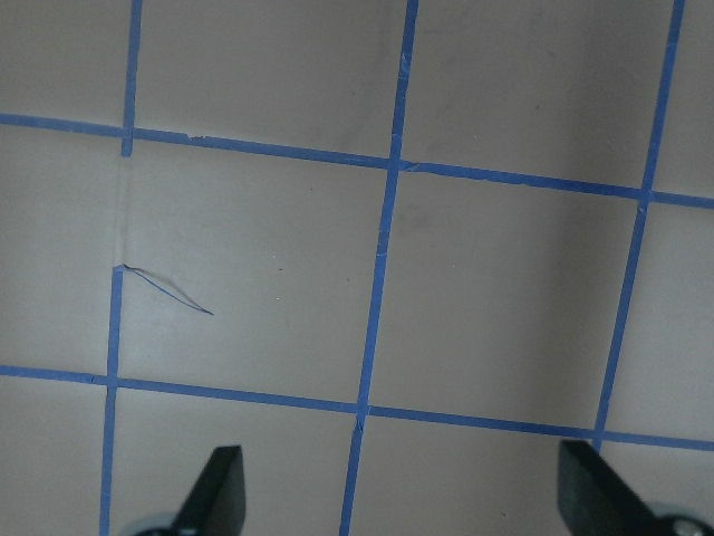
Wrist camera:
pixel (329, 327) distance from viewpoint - 504 mm
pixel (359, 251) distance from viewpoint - 494 mm
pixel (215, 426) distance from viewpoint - 517 mm
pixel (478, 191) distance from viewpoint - 487 mm
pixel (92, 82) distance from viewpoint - 470 mm
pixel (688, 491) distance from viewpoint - 532 mm
